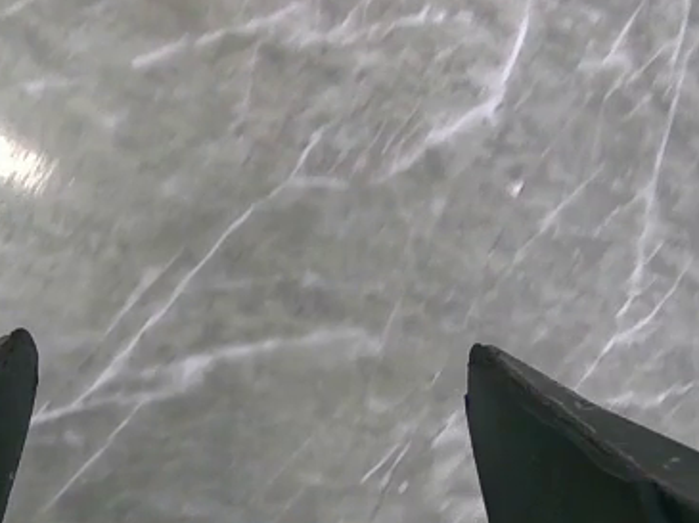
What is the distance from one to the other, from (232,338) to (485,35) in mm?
194

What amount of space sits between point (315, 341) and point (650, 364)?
203mm

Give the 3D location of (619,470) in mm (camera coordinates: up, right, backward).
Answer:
(-24, 30, -87)

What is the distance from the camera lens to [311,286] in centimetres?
33.9

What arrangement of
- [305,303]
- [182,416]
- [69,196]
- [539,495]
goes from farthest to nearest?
1. [305,303]
2. [182,416]
3. [69,196]
4. [539,495]

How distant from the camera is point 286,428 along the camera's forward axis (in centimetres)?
33.5

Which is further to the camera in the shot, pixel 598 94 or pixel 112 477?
pixel 598 94

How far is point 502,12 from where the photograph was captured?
382 millimetres

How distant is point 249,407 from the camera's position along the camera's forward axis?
328 mm

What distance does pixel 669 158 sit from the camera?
433 mm

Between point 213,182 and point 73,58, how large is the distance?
0.248ft

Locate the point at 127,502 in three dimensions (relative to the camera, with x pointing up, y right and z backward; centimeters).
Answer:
(-10.1, -9.3, -30.5)

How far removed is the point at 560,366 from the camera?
402 mm

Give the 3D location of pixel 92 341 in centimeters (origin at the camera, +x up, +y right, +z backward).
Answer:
(-3.3, -10.5, -29.8)

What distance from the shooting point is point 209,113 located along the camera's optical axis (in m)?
0.32

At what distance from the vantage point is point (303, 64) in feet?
1.10

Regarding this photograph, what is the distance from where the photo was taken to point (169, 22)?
0.31 meters

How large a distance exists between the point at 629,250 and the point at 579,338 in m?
0.06

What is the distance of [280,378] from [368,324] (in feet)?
0.16

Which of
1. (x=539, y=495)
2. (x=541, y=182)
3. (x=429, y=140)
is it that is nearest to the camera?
(x=539, y=495)

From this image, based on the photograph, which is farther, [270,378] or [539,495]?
[270,378]

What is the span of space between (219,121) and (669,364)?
0.29 metres

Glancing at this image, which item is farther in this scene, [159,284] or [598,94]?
[598,94]
